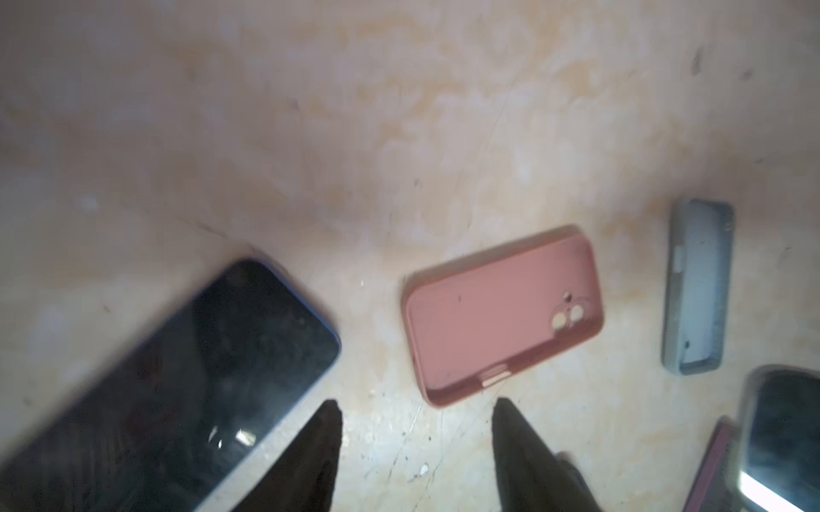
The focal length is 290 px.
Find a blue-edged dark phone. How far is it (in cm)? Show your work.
Position in the image: (177, 376)
Endpoints: (119, 361), (223, 480)
Apparent size = √((223 − 119)² + (480 − 361)²) = 158 px
True size ≈ 7.2 cm
Depth = focal length × true size ÷ apparent size = 290 × 7.2 ÷ 158 = 13.2 cm
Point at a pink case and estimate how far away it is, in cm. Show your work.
Position in the image: (506, 315)
Endpoints: (483, 251), (522, 370)
Apparent size = √((522 − 483)² + (370 − 251)²) = 125 px
True size ≈ 8.7 cm
Depth = focal length × true size ÷ apparent size = 290 × 8.7 ÷ 125 = 20.2 cm
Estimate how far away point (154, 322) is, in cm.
13.9
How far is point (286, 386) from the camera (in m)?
0.151
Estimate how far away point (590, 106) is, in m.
0.221
